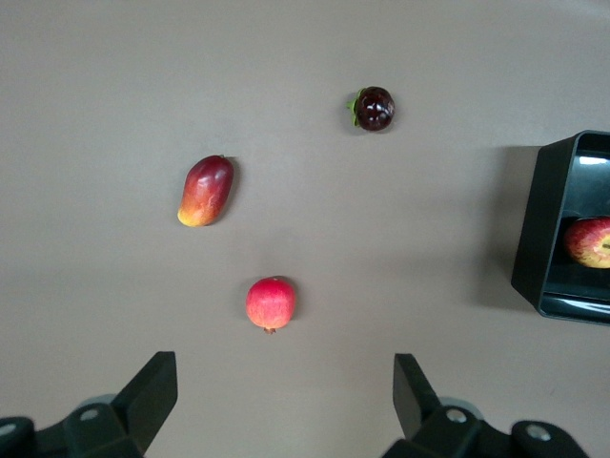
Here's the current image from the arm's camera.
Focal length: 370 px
Q: Is the reddish fruit near [211, 176] to the gripper's left or to its right?
A: left
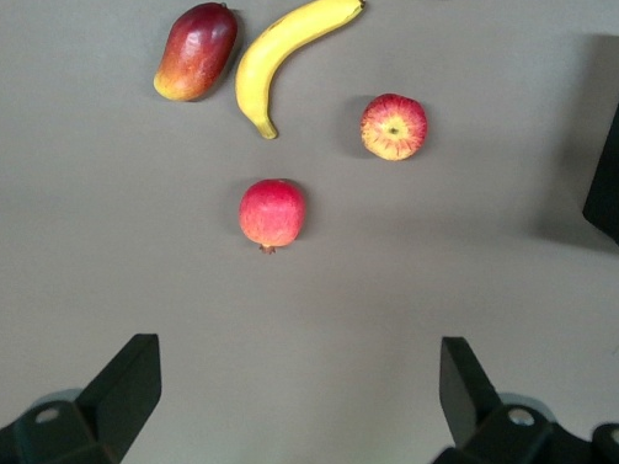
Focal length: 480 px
Q: Is the apple near [393, 123] to the gripper's left or to its right?
A: right
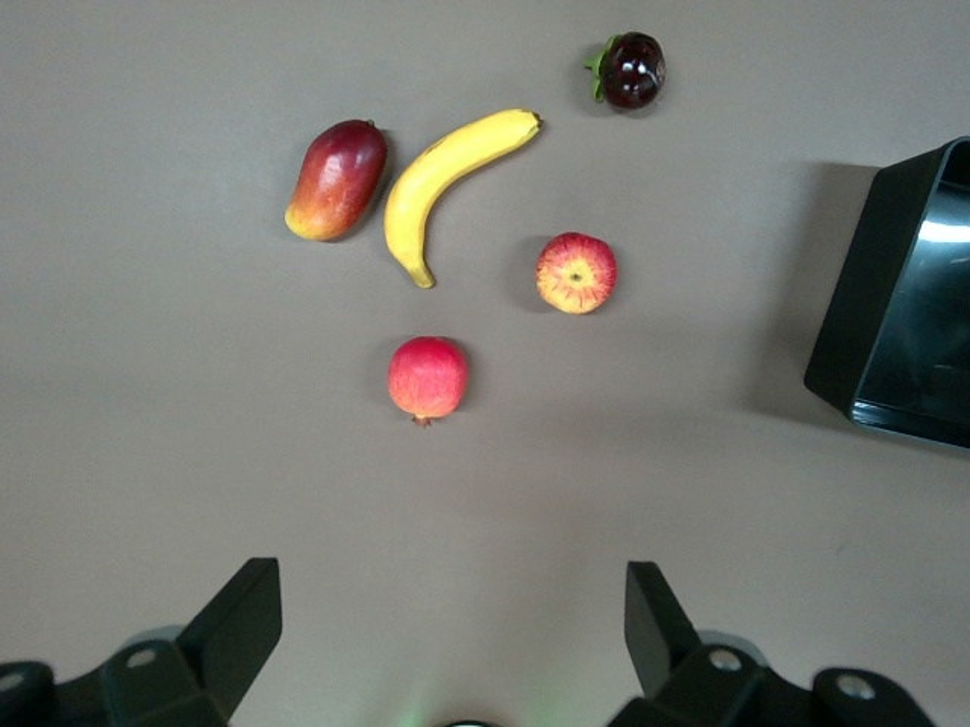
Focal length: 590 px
Q: Is the apple near [578, 264] to the gripper's left or to its right?
A: right
